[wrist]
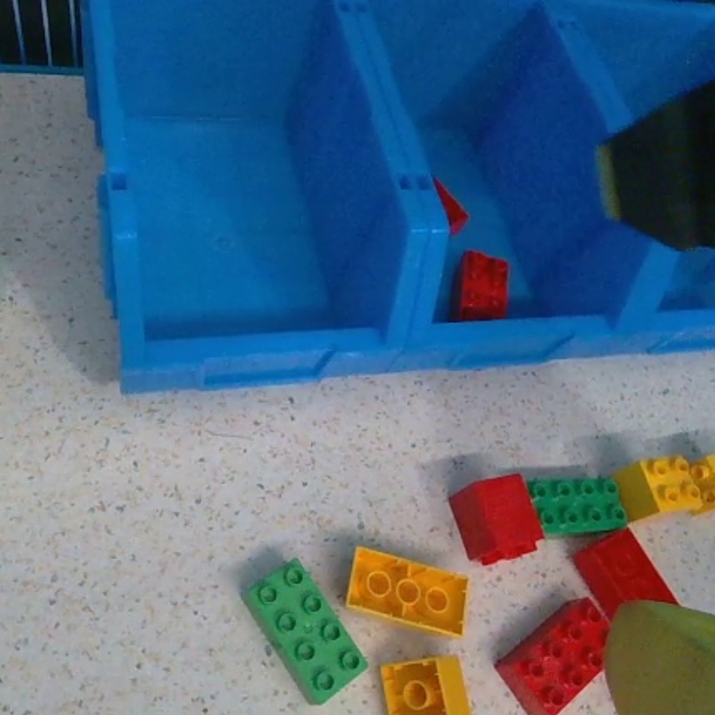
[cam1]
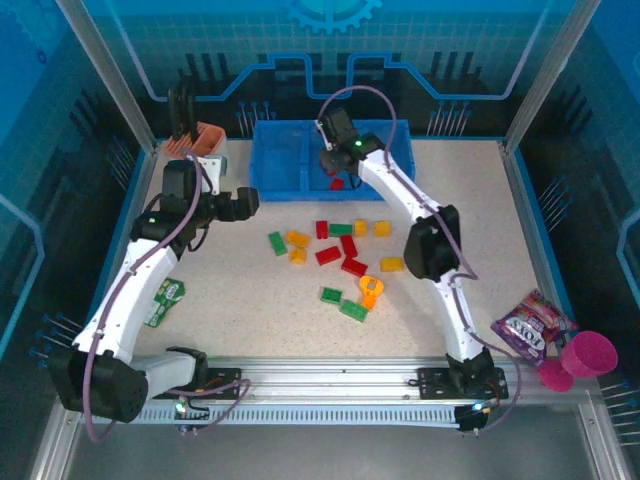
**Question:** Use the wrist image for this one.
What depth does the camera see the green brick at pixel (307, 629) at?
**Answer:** Depth: 0.316 m.

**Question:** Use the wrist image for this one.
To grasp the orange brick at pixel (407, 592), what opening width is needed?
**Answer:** Maybe 0.033 m.

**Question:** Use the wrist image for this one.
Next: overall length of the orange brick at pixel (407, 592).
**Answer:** My estimate is 0.063 m.

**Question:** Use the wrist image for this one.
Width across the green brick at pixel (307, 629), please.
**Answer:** Something like 0.033 m.

